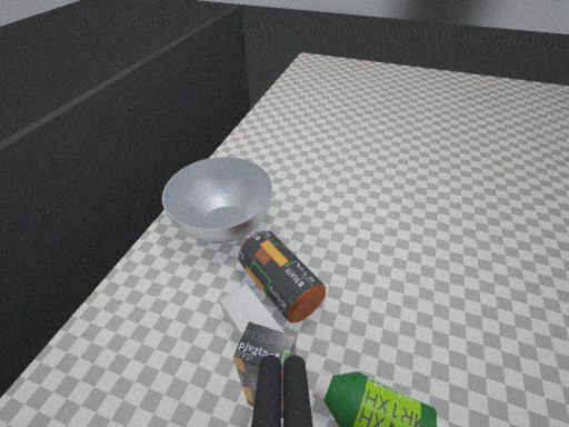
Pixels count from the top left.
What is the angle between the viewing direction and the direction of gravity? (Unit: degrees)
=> 44
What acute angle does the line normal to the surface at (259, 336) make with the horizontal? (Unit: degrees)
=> 90
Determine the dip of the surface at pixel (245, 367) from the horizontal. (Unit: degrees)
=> 90
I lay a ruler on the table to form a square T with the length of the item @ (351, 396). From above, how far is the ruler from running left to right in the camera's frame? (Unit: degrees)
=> 64
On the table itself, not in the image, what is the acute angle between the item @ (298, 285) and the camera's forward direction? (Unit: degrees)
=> 37
